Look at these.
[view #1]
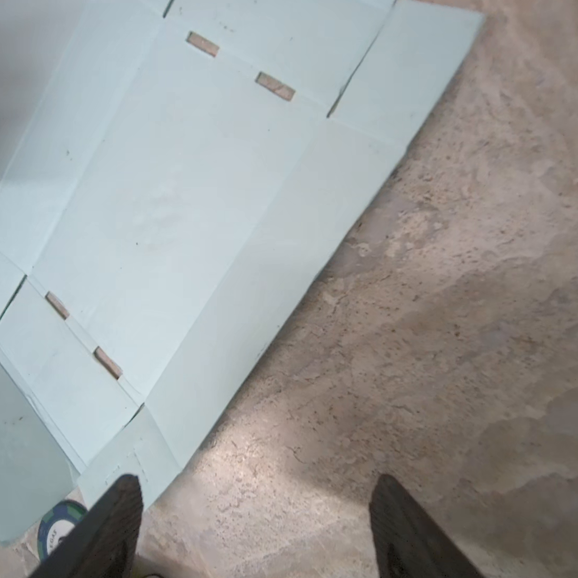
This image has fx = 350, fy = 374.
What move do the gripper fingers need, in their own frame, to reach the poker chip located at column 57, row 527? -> The fingertips need to go 0.097 m left, 0.096 m down and 0.053 m forward.
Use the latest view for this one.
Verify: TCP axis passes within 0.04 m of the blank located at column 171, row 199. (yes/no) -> No
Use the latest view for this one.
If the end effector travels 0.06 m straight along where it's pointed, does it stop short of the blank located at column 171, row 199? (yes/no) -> Yes
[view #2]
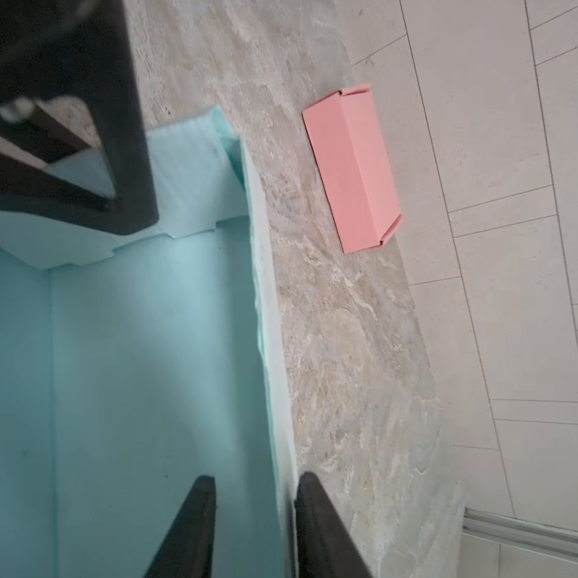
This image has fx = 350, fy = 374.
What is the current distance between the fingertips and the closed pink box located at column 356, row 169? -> About 0.334 m.
